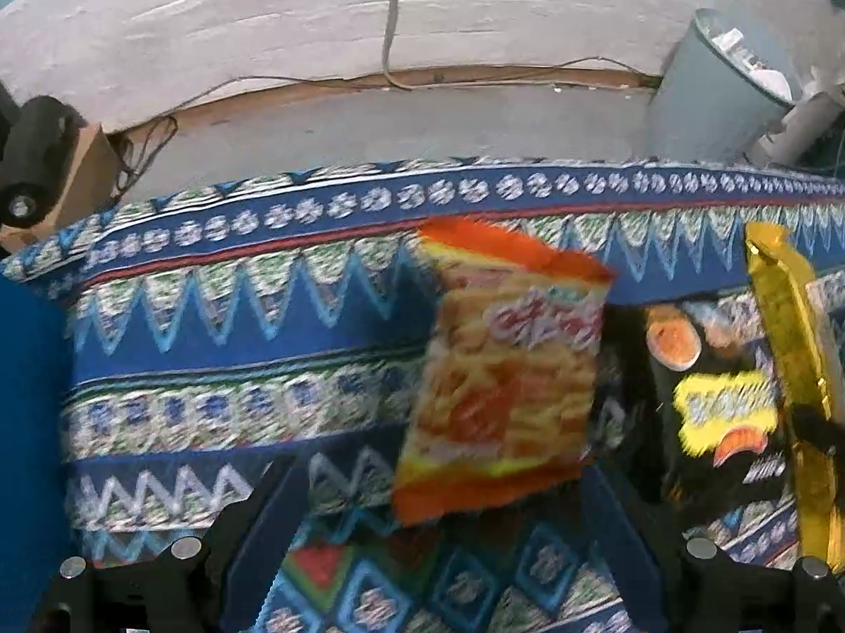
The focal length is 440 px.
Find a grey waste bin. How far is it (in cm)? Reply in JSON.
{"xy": [715, 86], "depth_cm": 49.9}
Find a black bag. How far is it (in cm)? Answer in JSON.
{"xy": [715, 405], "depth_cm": 14.9}
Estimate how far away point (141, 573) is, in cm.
6.1
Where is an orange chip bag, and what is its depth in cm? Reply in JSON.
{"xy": [510, 384], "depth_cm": 13.8}
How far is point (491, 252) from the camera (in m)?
0.142
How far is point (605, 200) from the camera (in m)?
0.192
